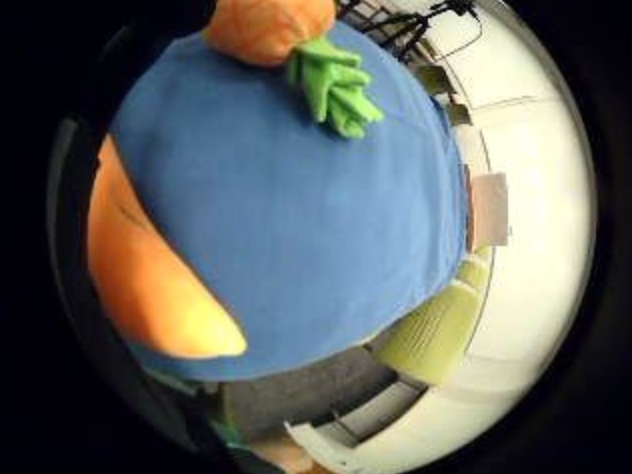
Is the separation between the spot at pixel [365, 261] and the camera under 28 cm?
Yes

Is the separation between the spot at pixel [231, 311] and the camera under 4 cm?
No

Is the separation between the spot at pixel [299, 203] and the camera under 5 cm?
No

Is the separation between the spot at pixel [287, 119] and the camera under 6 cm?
No

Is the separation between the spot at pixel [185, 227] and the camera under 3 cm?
No

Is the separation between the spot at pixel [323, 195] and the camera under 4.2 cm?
No

